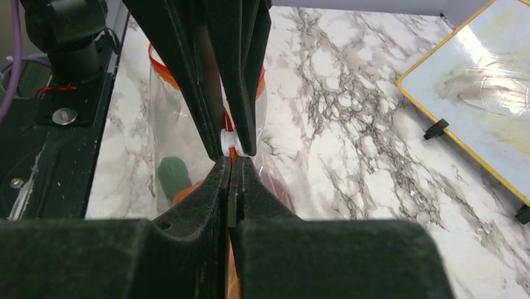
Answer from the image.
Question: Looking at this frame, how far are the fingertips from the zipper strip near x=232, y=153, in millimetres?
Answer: Roughly 5 mm.

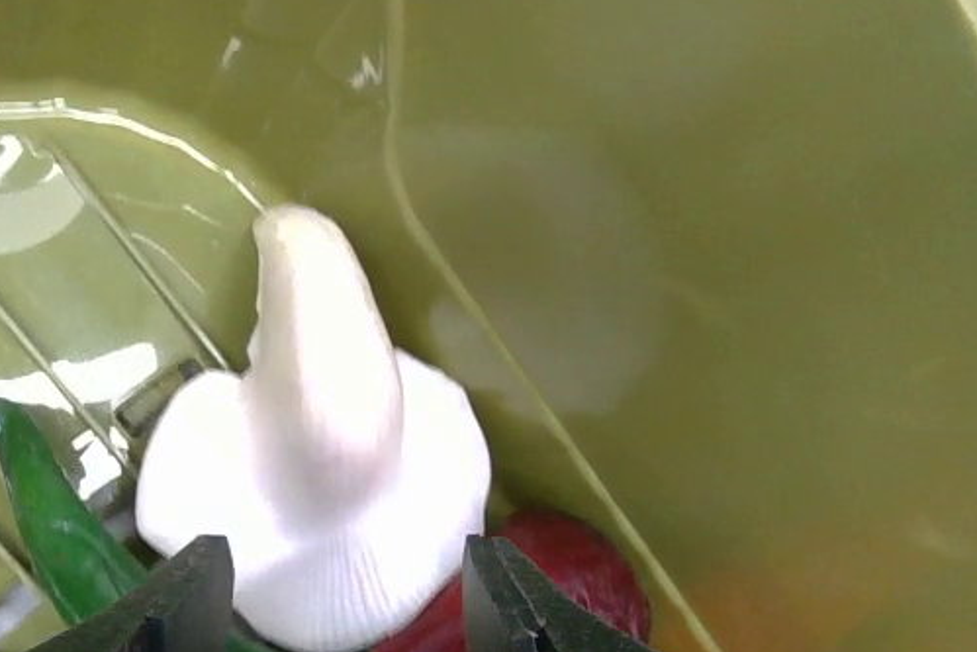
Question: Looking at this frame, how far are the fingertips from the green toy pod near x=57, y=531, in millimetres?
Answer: Roughly 61 mm.

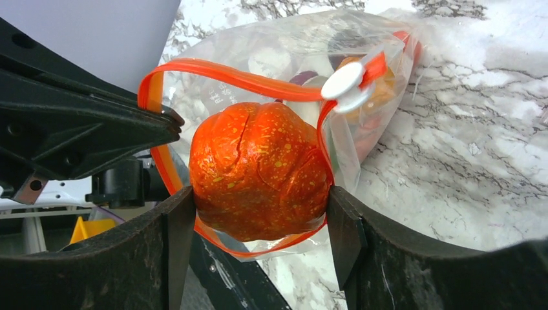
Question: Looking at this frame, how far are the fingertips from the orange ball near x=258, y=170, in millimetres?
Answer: Roughly 33 mm.

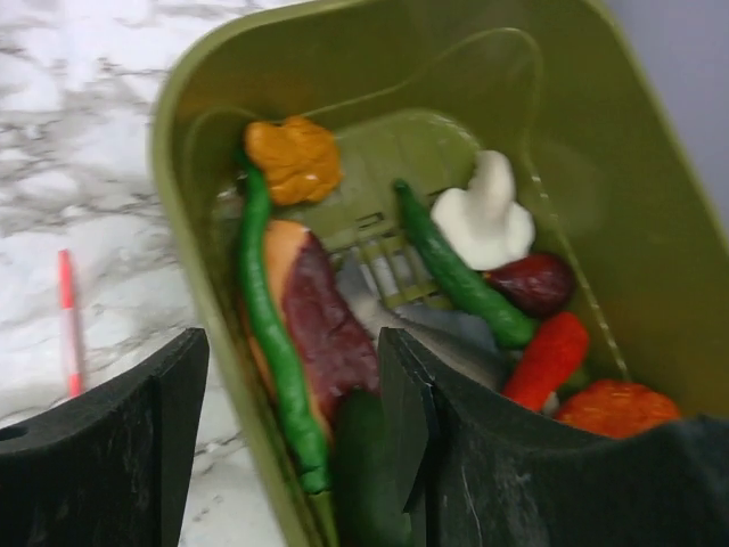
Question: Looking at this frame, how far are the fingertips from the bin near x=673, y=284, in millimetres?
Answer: Roughly 274 mm.

